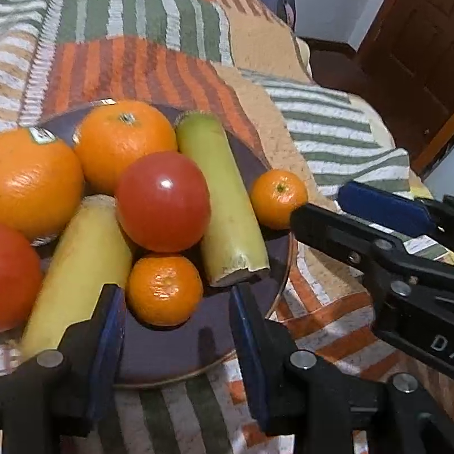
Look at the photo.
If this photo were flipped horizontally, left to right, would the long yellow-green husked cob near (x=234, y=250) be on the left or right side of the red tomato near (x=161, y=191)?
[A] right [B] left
B

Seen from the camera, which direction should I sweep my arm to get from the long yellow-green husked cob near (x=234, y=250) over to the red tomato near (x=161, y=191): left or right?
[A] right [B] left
B

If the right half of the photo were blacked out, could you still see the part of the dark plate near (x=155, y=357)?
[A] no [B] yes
B

